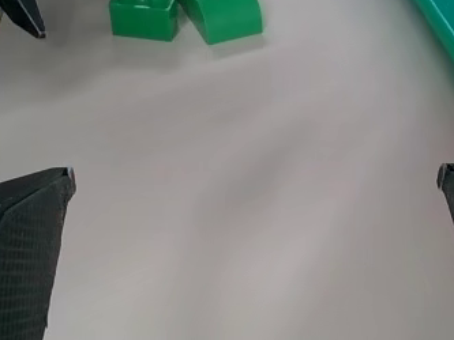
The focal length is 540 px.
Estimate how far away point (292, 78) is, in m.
0.255
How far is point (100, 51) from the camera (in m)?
0.265
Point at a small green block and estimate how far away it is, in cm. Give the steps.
Pixel: (142, 14)
Endpoints: (109, 11), (175, 15)
Size in pixels = √((175 - 109)² + (15 - 11)²) = 66 px
Physical size ≈ 3.3 cm
Depth = focal length · physical size / size in pixels = 540 · 3.3 / 66 = 27.0 cm
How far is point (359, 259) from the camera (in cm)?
18.4
